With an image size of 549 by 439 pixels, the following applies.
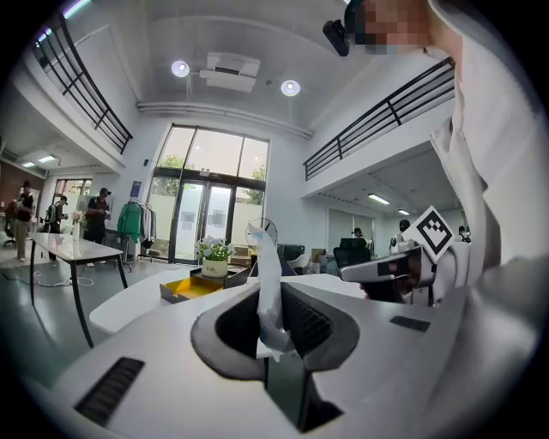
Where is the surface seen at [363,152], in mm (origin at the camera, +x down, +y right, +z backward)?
(-1301, 1789, -2049)

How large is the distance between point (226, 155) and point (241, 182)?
1.077 metres

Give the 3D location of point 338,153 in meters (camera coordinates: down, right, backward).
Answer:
(-1.733, 1.782, -3.017)

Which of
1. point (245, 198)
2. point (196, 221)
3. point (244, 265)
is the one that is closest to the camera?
point (244, 265)

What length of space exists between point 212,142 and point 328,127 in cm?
376.1

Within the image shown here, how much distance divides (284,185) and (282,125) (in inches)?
84.96

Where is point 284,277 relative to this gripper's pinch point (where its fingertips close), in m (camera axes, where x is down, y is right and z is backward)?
(0.360, 0.081, -0.746)

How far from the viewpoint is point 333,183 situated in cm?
286.6

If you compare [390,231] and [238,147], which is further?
[390,231]

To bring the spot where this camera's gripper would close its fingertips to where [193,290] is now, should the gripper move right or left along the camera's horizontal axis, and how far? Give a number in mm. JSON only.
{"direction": "left", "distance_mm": 358}

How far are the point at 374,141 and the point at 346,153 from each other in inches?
39.16

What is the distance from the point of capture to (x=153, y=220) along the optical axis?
2537 millimetres

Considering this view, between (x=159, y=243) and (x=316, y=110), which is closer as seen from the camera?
(x=159, y=243)

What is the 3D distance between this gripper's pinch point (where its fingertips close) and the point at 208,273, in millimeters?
553

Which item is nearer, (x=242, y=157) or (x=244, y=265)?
(x=244, y=265)

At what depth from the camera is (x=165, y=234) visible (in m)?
3.004

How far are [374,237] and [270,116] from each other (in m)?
6.908

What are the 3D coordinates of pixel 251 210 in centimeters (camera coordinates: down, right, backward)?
(-24.9, -61.1, -392.0)

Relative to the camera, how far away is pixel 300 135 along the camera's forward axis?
4162 mm

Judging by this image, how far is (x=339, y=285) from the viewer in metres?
0.685

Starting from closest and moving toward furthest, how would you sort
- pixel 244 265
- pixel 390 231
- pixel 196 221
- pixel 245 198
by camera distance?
pixel 244 265 → pixel 196 221 → pixel 245 198 → pixel 390 231

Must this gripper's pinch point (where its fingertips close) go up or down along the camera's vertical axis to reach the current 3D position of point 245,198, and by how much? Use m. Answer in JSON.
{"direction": "up", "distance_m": 0.674}

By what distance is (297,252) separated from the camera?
3079 millimetres

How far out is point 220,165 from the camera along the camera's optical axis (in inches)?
146.60

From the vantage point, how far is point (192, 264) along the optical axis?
317.9 cm

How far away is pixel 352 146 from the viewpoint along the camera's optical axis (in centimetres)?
250.7

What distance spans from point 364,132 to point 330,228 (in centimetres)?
324.1
